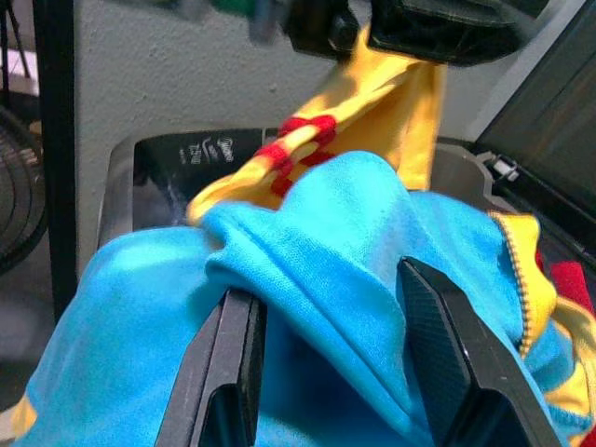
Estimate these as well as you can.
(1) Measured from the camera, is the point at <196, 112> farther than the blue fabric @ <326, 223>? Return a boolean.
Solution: true
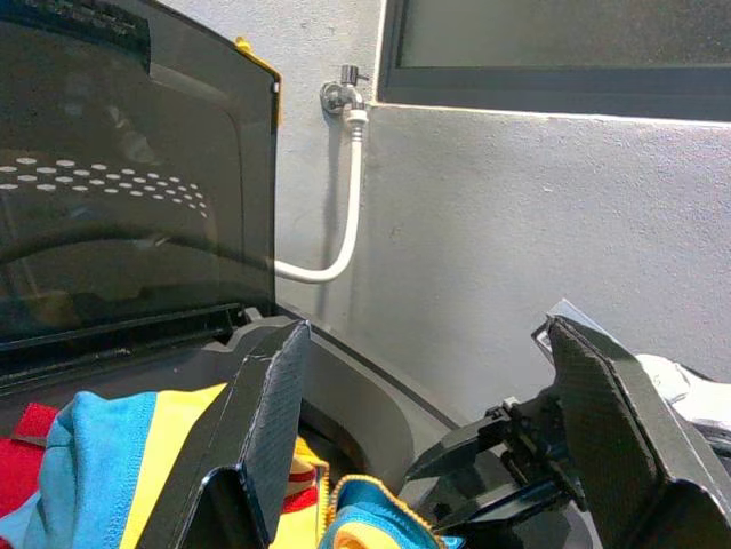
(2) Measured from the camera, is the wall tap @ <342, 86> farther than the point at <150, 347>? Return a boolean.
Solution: true
